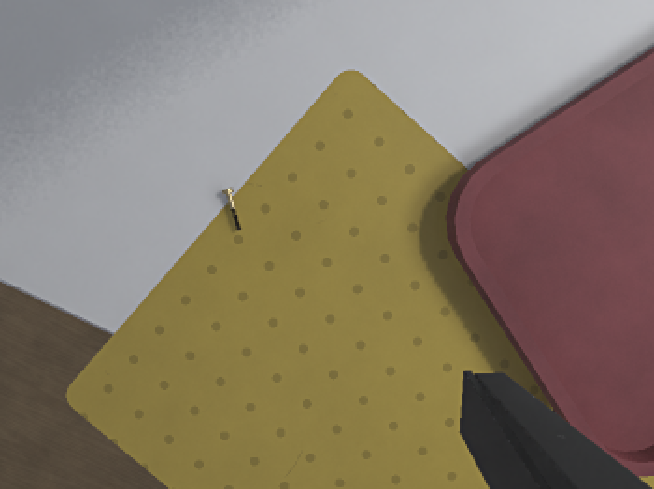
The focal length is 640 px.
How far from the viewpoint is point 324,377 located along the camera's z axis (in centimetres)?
36.0

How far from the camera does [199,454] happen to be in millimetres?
358

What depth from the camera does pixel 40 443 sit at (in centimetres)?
103.6

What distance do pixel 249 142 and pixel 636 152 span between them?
0.206m

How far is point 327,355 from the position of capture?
0.359 metres

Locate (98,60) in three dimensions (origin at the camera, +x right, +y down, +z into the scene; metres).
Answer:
(-0.122, -0.098, 0.335)

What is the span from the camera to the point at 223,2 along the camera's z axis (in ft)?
1.107

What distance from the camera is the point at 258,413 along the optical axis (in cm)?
35.9

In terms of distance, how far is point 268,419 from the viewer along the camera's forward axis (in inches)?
14.16

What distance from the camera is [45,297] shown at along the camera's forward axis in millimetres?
344

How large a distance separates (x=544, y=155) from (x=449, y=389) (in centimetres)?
13.7

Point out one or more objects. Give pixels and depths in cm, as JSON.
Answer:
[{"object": "bolt", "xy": [232, 206], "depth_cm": 34.3}, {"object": "tray", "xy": [626, 249], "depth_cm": 36.3}]

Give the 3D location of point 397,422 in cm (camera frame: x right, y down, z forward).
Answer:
(3.9, 10.1, 36.6)

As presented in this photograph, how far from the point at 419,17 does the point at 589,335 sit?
195 millimetres
